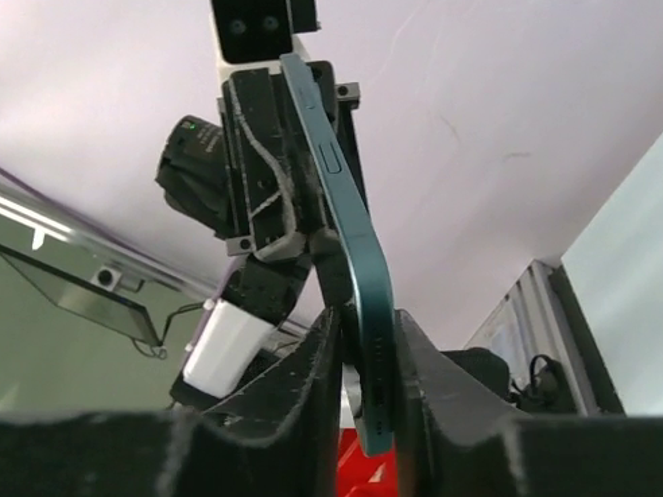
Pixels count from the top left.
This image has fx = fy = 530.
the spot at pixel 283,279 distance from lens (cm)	39.3
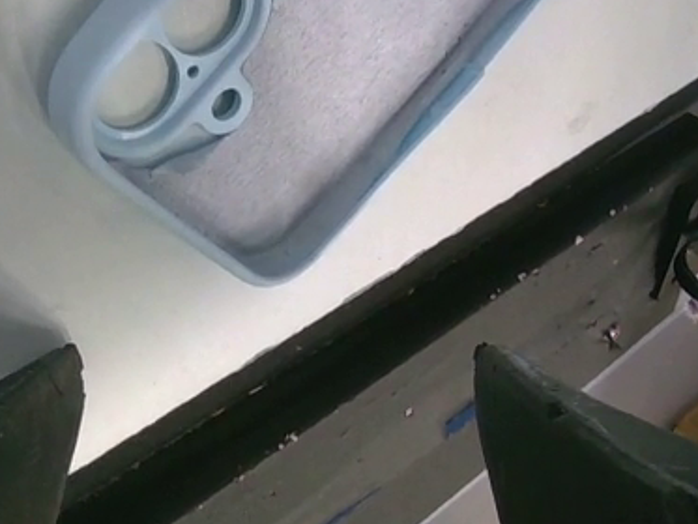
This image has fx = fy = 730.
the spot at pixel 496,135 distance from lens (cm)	21.0
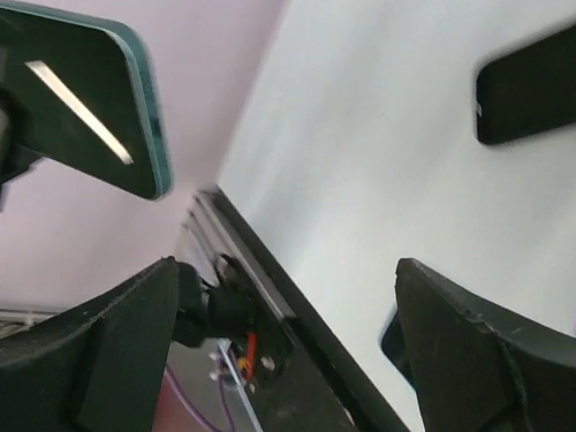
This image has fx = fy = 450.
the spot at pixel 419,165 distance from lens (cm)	41.2
